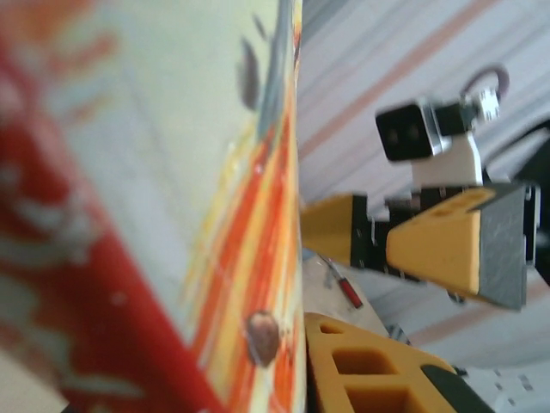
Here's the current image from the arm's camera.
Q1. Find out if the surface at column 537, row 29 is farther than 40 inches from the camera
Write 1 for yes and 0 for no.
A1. 0

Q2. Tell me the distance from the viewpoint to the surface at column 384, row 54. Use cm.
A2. 74.3 centimeters

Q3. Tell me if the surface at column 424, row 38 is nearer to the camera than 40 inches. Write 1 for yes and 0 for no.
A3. 1

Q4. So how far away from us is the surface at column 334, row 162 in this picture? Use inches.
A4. 32.4 inches

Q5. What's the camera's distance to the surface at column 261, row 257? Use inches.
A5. 2.4 inches

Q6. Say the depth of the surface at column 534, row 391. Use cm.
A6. 38.8 centimeters

